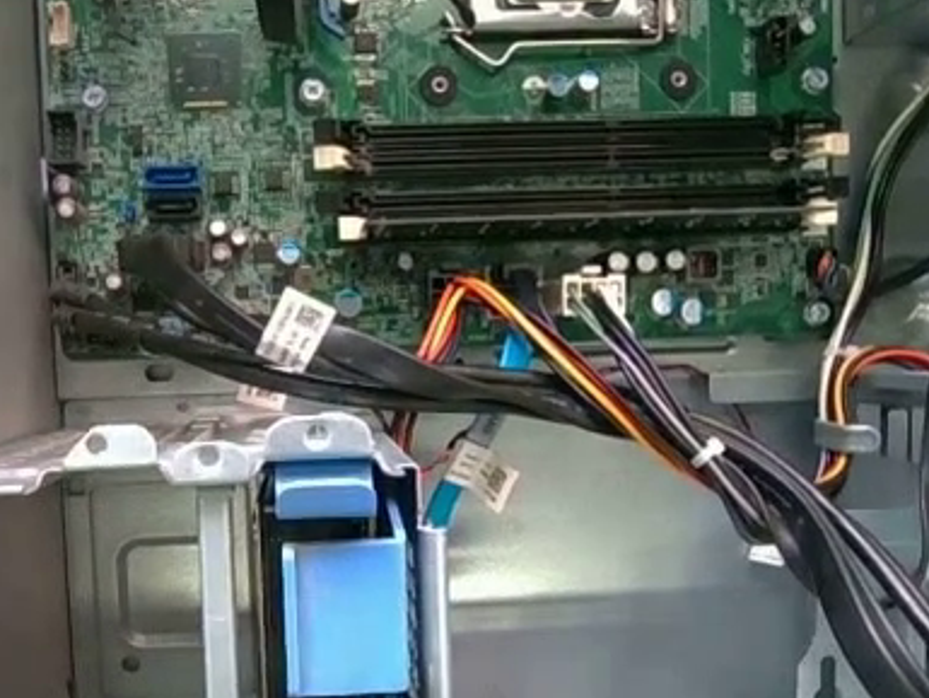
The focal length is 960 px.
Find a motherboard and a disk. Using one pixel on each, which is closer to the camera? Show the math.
Motherboard: pixel (534, 76), depth ≈ 29.2 cm
Disk: pixel (348, 583), depth ≈ 16.1 cm
Depths: 16.1 < 29.2
Closer: disk
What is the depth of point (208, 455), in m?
0.157
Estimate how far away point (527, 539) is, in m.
0.322
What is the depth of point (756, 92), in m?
0.296
